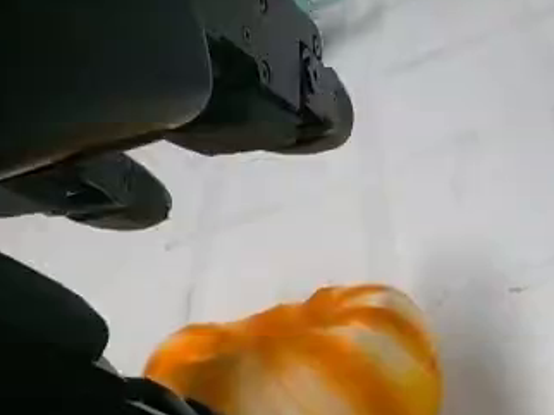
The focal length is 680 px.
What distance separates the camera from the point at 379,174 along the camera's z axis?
0.322m

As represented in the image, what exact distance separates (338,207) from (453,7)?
174 millimetres

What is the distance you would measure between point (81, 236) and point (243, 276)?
0.483ft

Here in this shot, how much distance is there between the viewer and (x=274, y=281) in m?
0.294

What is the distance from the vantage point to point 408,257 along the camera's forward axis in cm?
26.9

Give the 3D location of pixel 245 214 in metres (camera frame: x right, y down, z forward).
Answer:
(-0.017, 0.004, 0.345)

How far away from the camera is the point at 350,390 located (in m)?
0.172

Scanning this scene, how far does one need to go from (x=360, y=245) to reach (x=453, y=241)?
0.130ft

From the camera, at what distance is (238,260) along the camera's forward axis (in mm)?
317

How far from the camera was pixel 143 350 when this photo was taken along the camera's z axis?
11.65 inches

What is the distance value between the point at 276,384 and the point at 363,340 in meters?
0.027

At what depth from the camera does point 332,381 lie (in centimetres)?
17.2

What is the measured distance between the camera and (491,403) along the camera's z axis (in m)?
0.202

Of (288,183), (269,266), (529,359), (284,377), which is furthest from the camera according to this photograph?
(288,183)

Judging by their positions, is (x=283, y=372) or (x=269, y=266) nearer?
(x=283, y=372)

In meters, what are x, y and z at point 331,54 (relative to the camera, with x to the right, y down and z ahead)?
(0.033, -0.096, 0.446)

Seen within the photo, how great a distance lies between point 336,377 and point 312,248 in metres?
0.129

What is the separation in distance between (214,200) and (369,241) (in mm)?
112

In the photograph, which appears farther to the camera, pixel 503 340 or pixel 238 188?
pixel 238 188

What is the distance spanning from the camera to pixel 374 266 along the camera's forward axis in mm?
273

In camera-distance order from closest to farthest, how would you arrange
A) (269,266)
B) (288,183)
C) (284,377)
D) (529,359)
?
(284,377)
(529,359)
(269,266)
(288,183)

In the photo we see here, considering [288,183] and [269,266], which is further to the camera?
[288,183]

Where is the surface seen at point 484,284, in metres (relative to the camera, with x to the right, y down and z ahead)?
(0.072, 0.028, 0.241)
